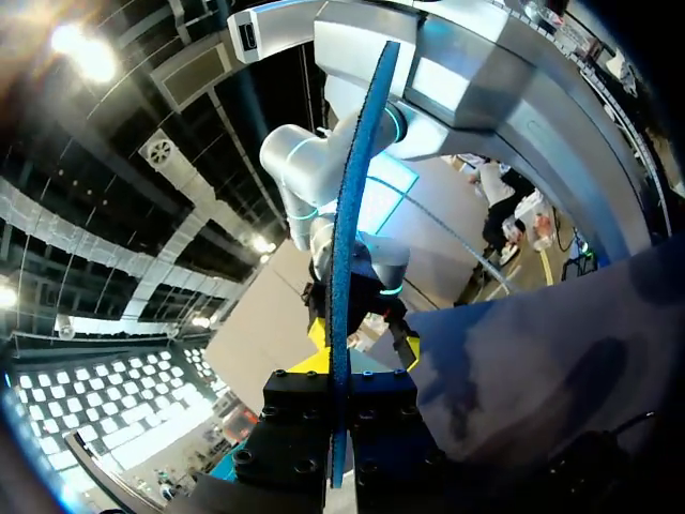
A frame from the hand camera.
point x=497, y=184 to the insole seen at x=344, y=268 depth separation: 1.83 m
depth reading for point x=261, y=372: 2.20 m
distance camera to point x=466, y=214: 2.27 m
